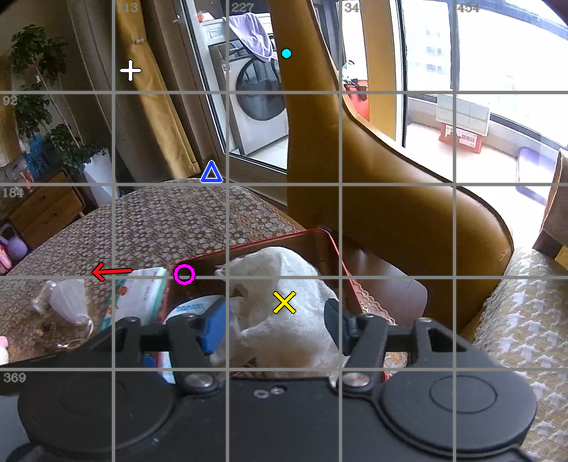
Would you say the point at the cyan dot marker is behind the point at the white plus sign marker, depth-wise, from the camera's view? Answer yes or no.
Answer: no
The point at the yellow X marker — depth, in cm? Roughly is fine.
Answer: From where the picture was taken, the point at the yellow X marker is about 20 cm away.
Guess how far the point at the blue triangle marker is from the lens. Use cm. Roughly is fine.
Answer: The camera is separated from the point at the blue triangle marker by 158 cm.
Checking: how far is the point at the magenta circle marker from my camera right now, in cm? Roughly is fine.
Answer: The distance between the lens and the point at the magenta circle marker is 28 cm.
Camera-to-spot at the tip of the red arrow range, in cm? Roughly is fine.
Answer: The picture puts the spot at the tip of the red arrow at a depth of 39 cm.
